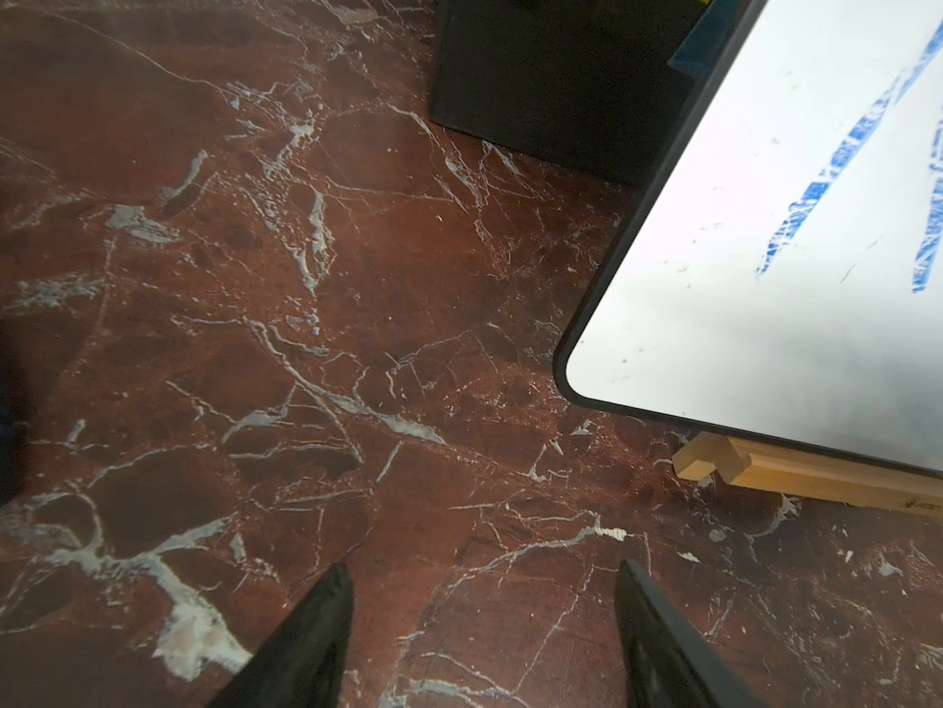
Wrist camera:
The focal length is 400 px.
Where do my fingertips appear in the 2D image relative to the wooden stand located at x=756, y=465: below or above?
below
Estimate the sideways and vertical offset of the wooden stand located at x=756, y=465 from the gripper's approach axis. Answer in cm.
right 13.7 centimetres, down 4.9 centimetres
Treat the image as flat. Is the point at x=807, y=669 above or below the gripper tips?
below
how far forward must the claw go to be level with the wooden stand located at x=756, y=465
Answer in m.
approximately 0.091 metres
